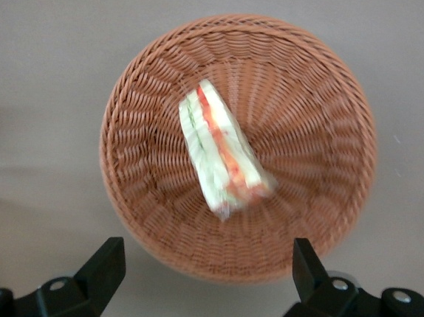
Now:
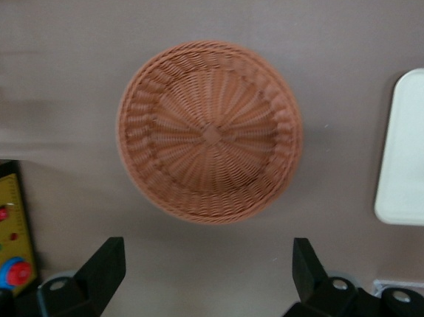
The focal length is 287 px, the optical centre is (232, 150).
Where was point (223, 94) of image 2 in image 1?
[255, 97]
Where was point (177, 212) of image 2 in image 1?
[190, 268]
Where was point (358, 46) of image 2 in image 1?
out of view
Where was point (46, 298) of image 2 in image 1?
on the gripper
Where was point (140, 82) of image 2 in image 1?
[135, 79]
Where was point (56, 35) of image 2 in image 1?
[12, 13]
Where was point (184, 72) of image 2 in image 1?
[199, 65]
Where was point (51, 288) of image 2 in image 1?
on the gripper
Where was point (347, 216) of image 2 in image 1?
out of view
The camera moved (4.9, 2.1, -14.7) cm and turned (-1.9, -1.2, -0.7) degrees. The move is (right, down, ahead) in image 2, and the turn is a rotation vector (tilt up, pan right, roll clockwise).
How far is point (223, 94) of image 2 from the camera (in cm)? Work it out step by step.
Match in image 1: (255, 97)
Lens distortion: small
With the camera's turn undone = (255, 97) rotated by (1.9, 1.2, 0.7) degrees = (262, 87)
Disparity in x = 262 - 223 = 39 px
Pixels from centre = 262 - 232 = 30 px
Depth = (focal length · move right - pixels from centre · move ahead) / disparity = (287 · 4.9 - 30 · (-14.7)) / 39 = (1406.3 - (-441)) / 39 = 1847.3 / 39 = 47.4 cm
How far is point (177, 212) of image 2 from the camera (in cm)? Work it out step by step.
Match in image 1: (190, 268)
Lens distortion: small
With the camera's turn undone = (190, 268) rotated by (1.9, 1.2, 0.7) degrees = (195, 256)
Disparity in y = 256 - 212 = 44 px
Pixels from centre = 256 - 150 = 106 px
Depth = (focal length · move down - pixels from centre · move ahead) / disparity = (287 · 2.1 - 106 · (-14.7)) / 44 = (602.7 - (-1558.2)) / 44 = 2160.9 / 44 = 49.1 cm
